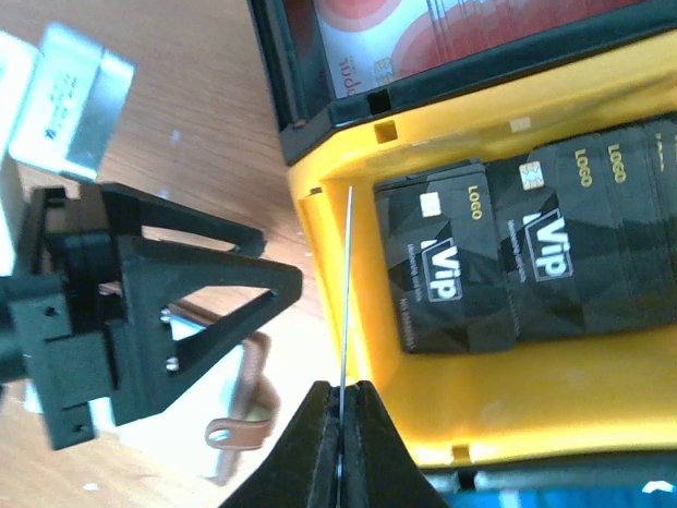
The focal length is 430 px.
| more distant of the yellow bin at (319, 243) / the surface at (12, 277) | yellow bin at (319, 243) |
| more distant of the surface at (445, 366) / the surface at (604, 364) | surface at (445, 366) |
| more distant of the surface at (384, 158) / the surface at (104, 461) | surface at (104, 461) |
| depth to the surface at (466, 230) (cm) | 19.7 |
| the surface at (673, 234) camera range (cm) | 17.4 |
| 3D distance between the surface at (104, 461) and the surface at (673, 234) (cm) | 36.6 |
